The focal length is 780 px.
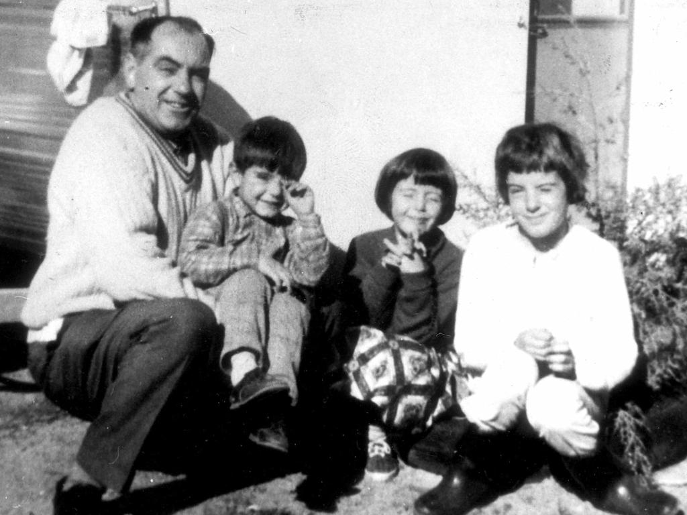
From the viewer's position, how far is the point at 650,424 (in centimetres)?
280

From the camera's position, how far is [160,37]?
2.92 metres

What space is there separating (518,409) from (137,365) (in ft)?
3.97

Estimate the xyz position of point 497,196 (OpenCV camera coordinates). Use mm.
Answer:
(651, -257, 3316)

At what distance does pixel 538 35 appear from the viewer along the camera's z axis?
160 inches

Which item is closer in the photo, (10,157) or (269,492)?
(269,492)

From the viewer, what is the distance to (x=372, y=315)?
10.1ft

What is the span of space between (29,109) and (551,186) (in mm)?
2399

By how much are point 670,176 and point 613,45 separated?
119 cm

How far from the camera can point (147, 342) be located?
2457 mm

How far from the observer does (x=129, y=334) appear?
2.50 m

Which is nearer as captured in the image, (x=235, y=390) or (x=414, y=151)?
(x=235, y=390)

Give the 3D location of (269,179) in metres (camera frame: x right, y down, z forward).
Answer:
(-0.29, -0.30, 3.04)

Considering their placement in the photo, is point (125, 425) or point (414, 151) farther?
point (414, 151)

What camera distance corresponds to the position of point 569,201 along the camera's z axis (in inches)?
111

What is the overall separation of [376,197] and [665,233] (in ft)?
3.89

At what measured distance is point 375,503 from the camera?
2.65 metres

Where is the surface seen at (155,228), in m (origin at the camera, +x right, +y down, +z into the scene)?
(-0.67, -0.10, 2.81)

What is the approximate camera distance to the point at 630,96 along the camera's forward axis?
13.0 ft

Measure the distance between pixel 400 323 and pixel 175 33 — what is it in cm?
139

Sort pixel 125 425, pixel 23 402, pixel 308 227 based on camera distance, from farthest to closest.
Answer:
pixel 23 402
pixel 308 227
pixel 125 425

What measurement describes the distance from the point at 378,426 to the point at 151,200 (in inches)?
47.0

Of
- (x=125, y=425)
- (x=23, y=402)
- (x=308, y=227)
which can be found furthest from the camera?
(x=23, y=402)
